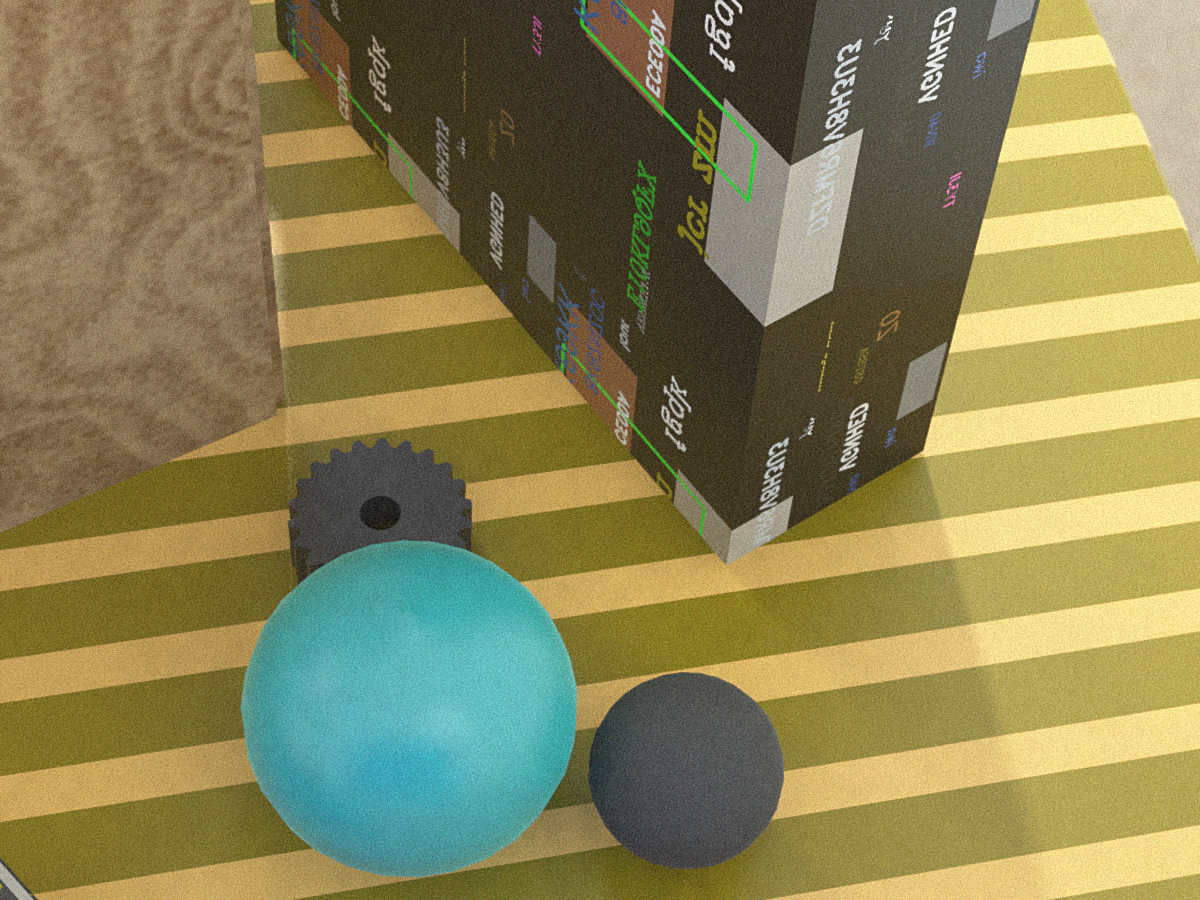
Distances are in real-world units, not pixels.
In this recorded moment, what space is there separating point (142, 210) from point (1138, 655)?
23.6 centimetres

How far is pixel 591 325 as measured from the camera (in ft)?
1.896

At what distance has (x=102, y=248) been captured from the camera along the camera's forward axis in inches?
20.47

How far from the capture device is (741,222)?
1.620ft

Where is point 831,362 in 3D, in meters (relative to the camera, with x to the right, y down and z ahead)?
(0.048, -0.018, 0.535)

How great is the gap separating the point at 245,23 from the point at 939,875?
0.733 feet

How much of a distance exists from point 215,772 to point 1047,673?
18.1cm

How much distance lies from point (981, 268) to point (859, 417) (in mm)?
86

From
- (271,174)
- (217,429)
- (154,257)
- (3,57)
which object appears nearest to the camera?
(3,57)

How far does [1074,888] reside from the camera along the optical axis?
1.757 ft

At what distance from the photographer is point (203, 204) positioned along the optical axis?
1.726ft

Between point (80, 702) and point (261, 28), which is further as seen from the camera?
point (261, 28)

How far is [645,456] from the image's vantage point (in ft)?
1.925

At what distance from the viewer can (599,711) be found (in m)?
0.554

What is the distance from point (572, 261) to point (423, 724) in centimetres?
13.1

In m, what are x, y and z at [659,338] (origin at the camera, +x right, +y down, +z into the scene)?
(0.013, -0.024, 0.550)

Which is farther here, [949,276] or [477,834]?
[949,276]

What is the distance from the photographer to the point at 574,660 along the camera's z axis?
22.11 inches

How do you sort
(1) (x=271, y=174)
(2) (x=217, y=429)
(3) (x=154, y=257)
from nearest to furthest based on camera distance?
(3) (x=154, y=257) → (2) (x=217, y=429) → (1) (x=271, y=174)

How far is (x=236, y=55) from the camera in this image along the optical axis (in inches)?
19.62

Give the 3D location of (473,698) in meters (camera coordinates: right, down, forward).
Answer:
(-0.024, 0.047, 0.485)

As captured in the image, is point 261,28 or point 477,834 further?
point 261,28

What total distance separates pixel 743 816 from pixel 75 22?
0.199 meters
